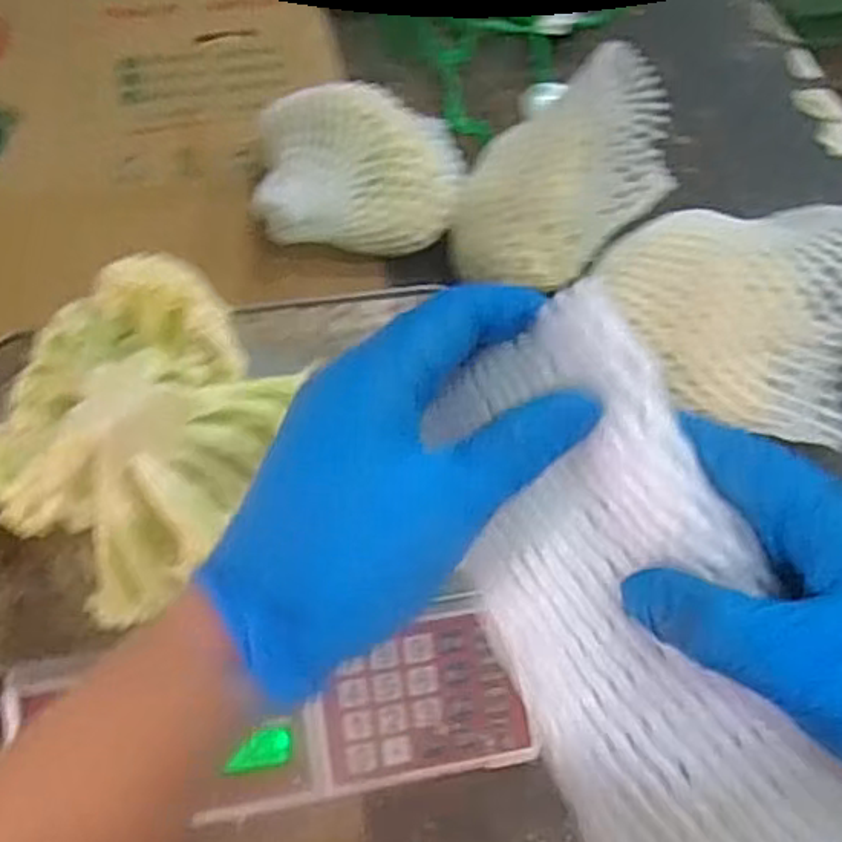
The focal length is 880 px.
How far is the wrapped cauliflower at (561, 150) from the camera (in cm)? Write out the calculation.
Edges: (459, 276), (666, 91)
Real span ≈ 22.6 cm
Span in pixels = sqrt((666 - 459)^2 + (276 - 91)^2) = 278 px
Distance = focal length * real span / span in pixels = 880 * 22.6 / 278 = 71.5 cm
